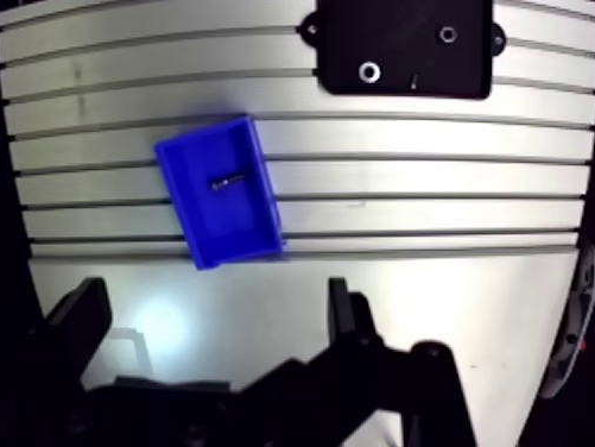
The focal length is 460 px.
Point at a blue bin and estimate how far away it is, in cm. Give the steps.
Location: (211, 162)
Endpoints: (176, 209), (269, 183)
Span in pixels = √((269 − 176)² + (209 − 183)²) = 97 px
Physical span ≈ 10.6 cm
Depth = focal length × physical span / span in pixels = 460 × 10.6 / 97 = 50.3 cm
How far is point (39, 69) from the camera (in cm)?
48.2
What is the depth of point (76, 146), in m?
0.524
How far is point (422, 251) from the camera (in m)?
0.581
